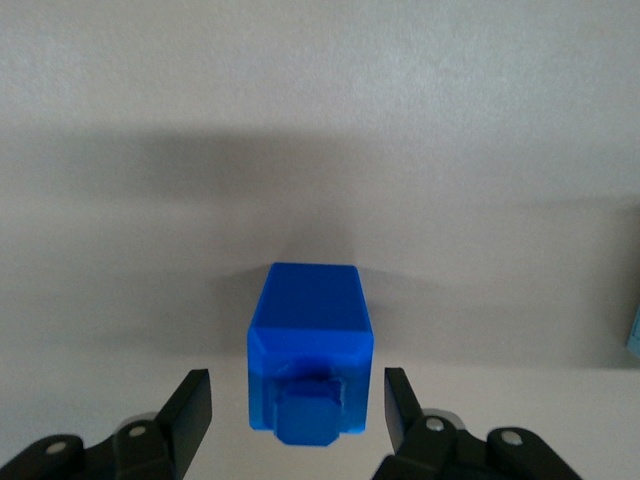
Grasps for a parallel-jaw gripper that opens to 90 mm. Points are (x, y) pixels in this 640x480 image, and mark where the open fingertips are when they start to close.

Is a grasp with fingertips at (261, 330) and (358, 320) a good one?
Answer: No

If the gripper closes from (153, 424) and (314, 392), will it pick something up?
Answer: No

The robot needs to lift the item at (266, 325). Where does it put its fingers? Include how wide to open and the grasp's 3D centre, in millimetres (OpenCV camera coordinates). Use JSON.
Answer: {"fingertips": [[226, 357], [395, 358]], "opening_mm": 68, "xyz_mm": [-5, 47, 154]}

